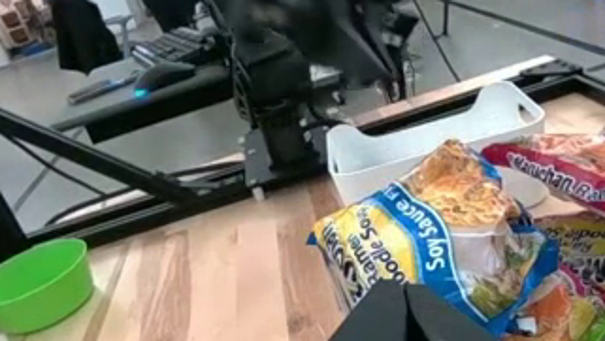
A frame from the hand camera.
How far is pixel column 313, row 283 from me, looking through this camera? approx. 54.1 centimetres
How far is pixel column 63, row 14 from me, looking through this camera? approx. 439.3 centimetres
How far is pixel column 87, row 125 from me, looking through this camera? approx. 122.7 centimetres
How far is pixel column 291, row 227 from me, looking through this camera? approx. 65.5 centimetres
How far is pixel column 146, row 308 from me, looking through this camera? approx. 59.4 centimetres
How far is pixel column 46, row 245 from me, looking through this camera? approx. 69.4 centimetres
